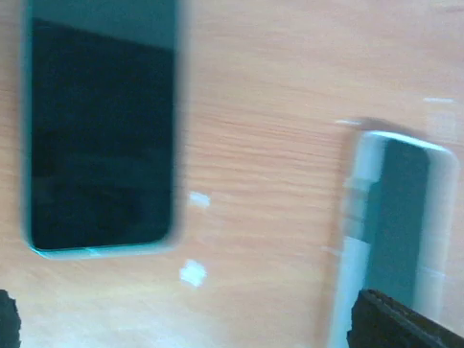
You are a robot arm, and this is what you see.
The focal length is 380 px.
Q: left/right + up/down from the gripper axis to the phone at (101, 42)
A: Shift 0.041m to the left and 0.054m up.
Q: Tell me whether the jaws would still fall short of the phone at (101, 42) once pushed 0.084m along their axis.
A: Yep.
